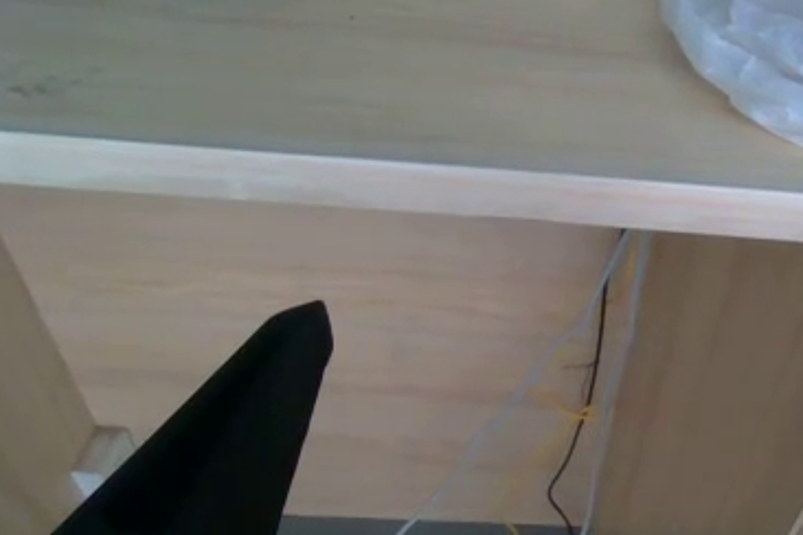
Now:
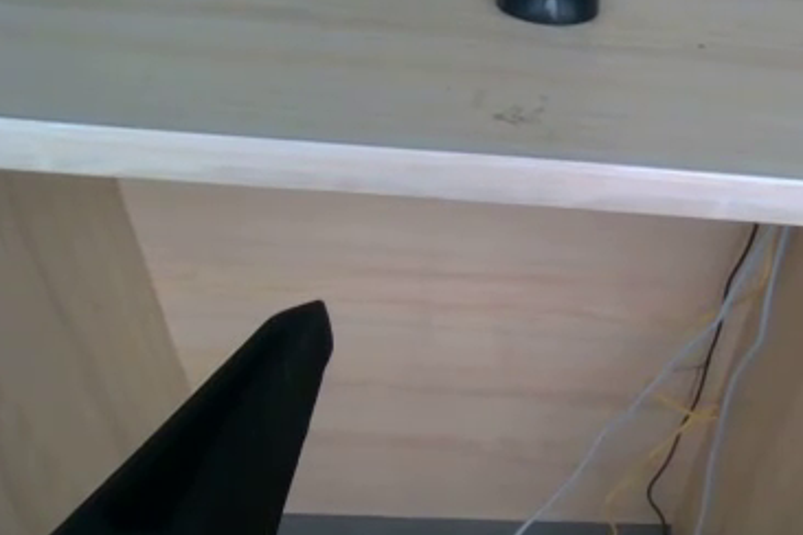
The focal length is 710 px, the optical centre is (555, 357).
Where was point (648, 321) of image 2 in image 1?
[530, 319]
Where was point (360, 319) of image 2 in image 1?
[242, 314]
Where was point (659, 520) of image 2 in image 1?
[563, 522]
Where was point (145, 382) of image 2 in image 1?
[13, 375]
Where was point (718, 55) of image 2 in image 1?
[349, 33]
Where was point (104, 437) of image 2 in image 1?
out of view
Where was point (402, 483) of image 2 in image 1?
[308, 481]
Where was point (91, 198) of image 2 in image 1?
out of view
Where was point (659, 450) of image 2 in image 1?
[561, 452]
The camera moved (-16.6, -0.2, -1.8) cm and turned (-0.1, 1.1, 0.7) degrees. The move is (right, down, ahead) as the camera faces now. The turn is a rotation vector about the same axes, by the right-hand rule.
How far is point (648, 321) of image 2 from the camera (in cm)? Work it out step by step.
In image 1: (530, 319)
Lens distortion: small
Corrected for the turn = (530, 319) rotated by (0.1, -1.1, -0.7) degrees = (516, 318)
Shift in x = 516 - 648 = -132 px
Pixels from centre = 516 - 555 = -39 px
Depth = (focal length * move right - pixels from centre * move ahead) / shift = (710 * (-16.6) - (-39) * (-1.8)) / (-132) = (-11786 - 70.2) / (-132) = -11856.2 / (-132) = 89.8 cm
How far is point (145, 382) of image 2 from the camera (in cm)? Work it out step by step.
In image 1: (13, 375)
Lens distortion: too large to triangulate
Estimated depth ~ 80.7 cm
